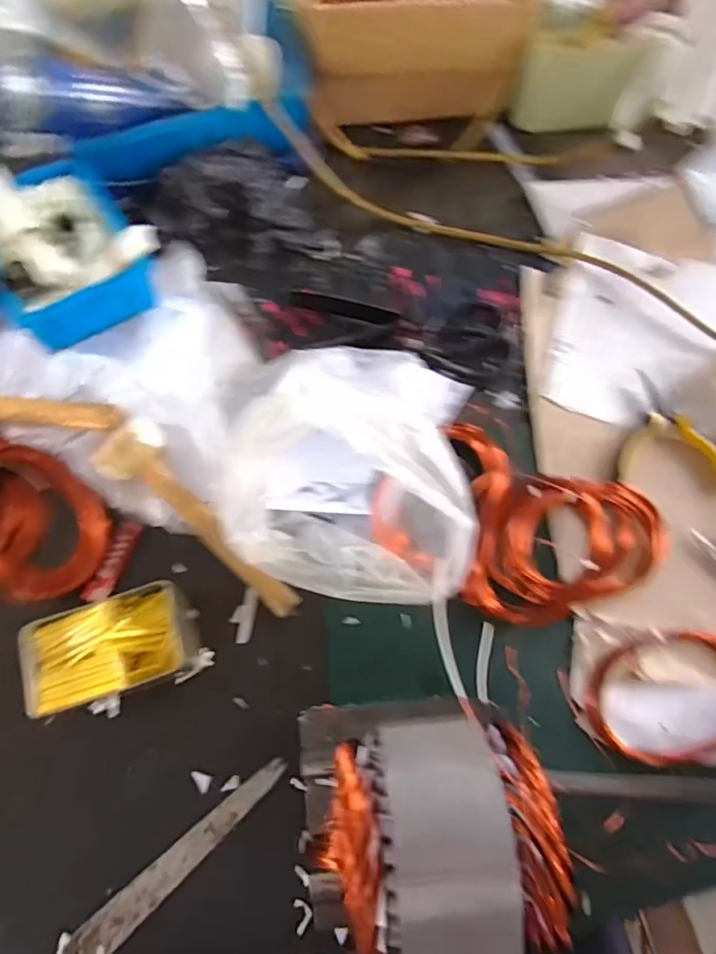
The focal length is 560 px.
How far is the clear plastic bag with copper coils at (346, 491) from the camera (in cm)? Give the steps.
Edges: (216, 501), (472, 501)
Actual size ≈ 24.0 cm
Size in pixels = 472 − 216 = 256 px
Distance = focal length × actual size / size in pixels = 560 × 24.0 / 256 = 52.5 cm
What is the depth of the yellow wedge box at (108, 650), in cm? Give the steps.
Edges: (20, 676), (194, 620)
Actual size ≈ 16.9 cm
Size in pixels = √((194 − 20)² + (676 − 620)²) = 183 px
Distance = focal length × actual size / size in pixels = 560 × 16.9 / 183 = 51.7 cm
